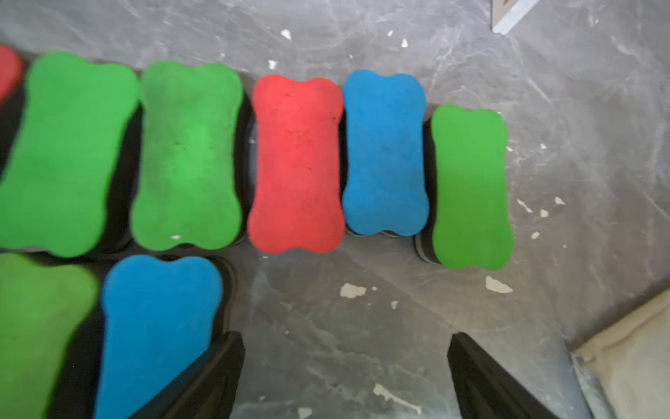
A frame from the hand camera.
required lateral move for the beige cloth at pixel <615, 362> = Right.
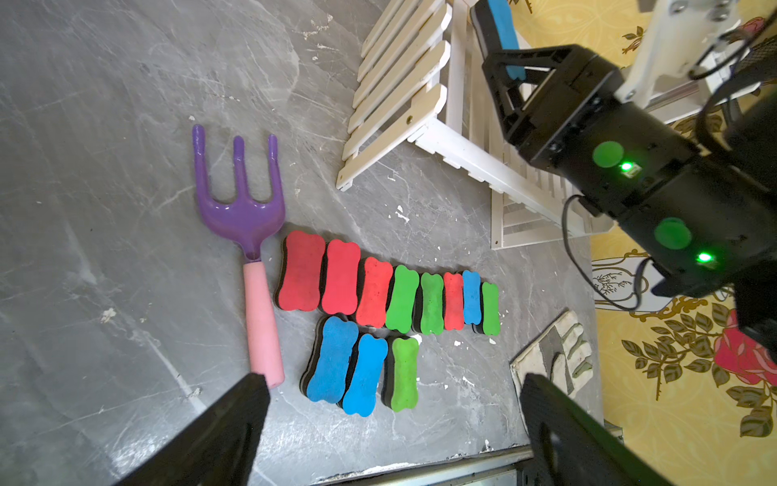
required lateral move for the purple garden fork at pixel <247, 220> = Left.
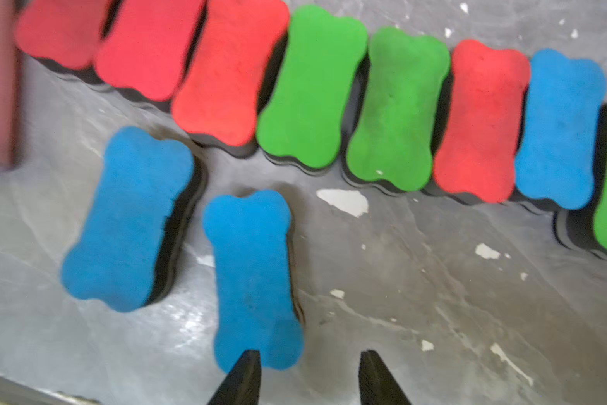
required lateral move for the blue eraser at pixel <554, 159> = Right.
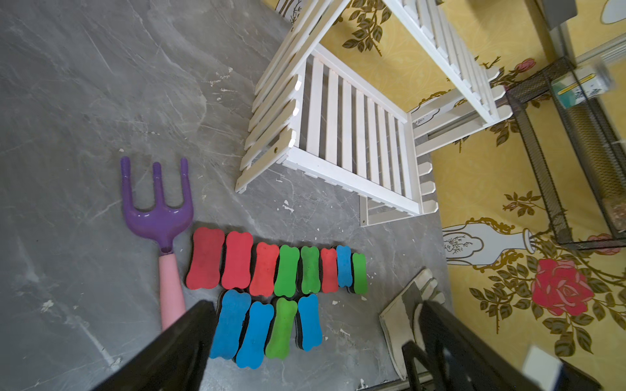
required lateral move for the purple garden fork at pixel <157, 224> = Left.
